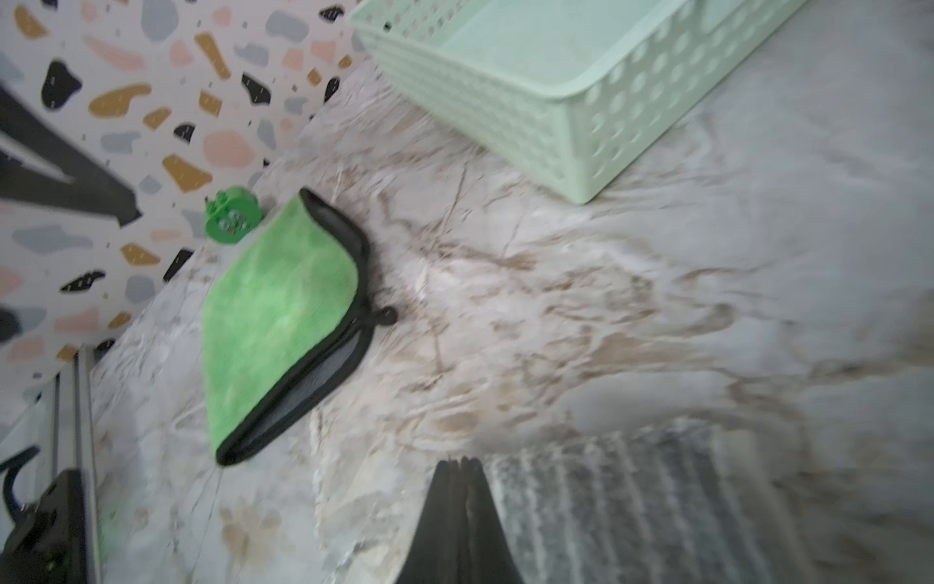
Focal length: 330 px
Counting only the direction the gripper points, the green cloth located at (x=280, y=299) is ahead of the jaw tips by 17.1 cm.
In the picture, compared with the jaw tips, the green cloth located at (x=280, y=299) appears higher.
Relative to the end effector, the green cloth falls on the left.
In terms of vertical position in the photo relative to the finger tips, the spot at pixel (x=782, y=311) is further up.
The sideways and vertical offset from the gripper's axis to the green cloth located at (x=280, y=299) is 14.8 cm left and 3.7 cm down.
